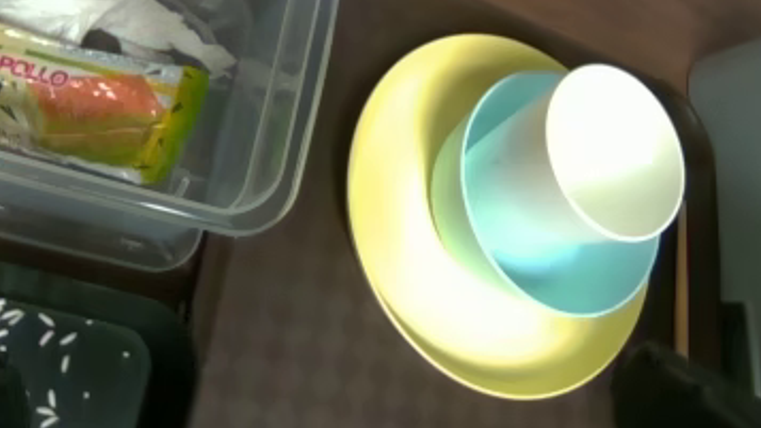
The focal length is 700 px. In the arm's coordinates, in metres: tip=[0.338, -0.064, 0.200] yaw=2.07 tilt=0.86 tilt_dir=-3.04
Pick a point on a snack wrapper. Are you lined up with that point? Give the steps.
Snack wrapper: pixel (77, 105)
Where the gripper would land, going straight down: (98, 370)
Offset right in the image: about -0.022 m
Offset up in the image: about 0.101 m
Image right, in the arm's axes = (cos(yaw), sin(yaw)) = (cos(2.07), sin(2.07)) = (-0.479, 0.878)
Image up, in the arm's axes = (-sin(yaw), cos(yaw)) = (-0.878, -0.479)
Move = offset right * image right + offset up * image up = -0.022 * (-0.479, 0.878) + 0.101 * (-0.878, -0.479) = (-0.078, -0.068) m
Goal = tip + move = (0.338, -0.064) + (-0.078, -0.068) = (0.260, -0.132) m
Length of the move = sqrt((-0.078)^2 + (-0.068)^2) = 0.103 m
Lined up (within 0.02 m)? 0.103 >= 0.02, so no
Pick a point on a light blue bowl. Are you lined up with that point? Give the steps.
Light blue bowl: pixel (583, 277)
Where the gripper would land, going straight down: (98, 370)
Offset right in the image: about 0.213 m
Offset up in the image: about 0.046 m
Image right, in the arm's axes = (cos(yaw), sin(yaw)) = (cos(2.07), sin(2.07)) = (-0.479, 0.878)
Image up, in the arm's axes = (-sin(yaw), cos(yaw)) = (-0.878, -0.479)
Move = offset right * image right + offset up * image up = 0.213 * (-0.479, 0.878) + 0.046 * (-0.878, -0.479) = (-0.142, 0.165) m
Goal = tip + move = (0.338, -0.064) + (-0.142, 0.165) = (0.196, 0.101) m
Length of the move = sqrt((-0.142)^2 + 0.165^2) = 0.218 m
Lined up (within 0.02 m)? 0.218 >= 0.02, so no
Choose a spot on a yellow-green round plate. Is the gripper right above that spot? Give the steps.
Yellow-green round plate: pixel (521, 352)
Where the gripper would land, going straight down: (98, 370)
Offset right in the image: about 0.201 m
Offset up in the image: about 0.011 m
Image right, in the arm's axes = (cos(yaw), sin(yaw)) = (cos(2.07), sin(2.07)) = (-0.479, 0.878)
Image up, in the arm's axes = (-sin(yaw), cos(yaw)) = (-0.878, -0.479)
Move = offset right * image right + offset up * image up = 0.201 * (-0.479, 0.878) + 0.011 * (-0.878, -0.479) = (-0.106, 0.171) m
Goal = tip + move = (0.338, -0.064) + (-0.106, 0.171) = (0.232, 0.107) m
Length of the move = sqrt((-0.106)^2 + 0.171^2) = 0.201 m
Lined up (within 0.02 m)? 0.201 >= 0.02, so no
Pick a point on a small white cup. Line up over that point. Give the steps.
Small white cup: pixel (578, 167)
Where the gripper would land, going straight down: (98, 370)
Offset right in the image: about 0.175 m
Offset up in the image: about 0.085 m
Image right, in the arm's axes = (cos(yaw), sin(yaw)) = (cos(2.07), sin(2.07)) = (-0.479, 0.878)
Image up, in the arm's axes = (-sin(yaw), cos(yaw)) = (-0.878, -0.479)
Move = offset right * image right + offset up * image up = 0.175 * (-0.479, 0.878) + 0.085 * (-0.878, -0.479) = (-0.158, 0.113) m
Goal = tip + move = (0.338, -0.064) + (-0.158, 0.113) = (0.180, 0.049) m
Length of the move = sqrt((-0.158)^2 + 0.113^2) = 0.194 m
Lined up to begin with (within 0.02 m)? 0.194 >= 0.02, so no
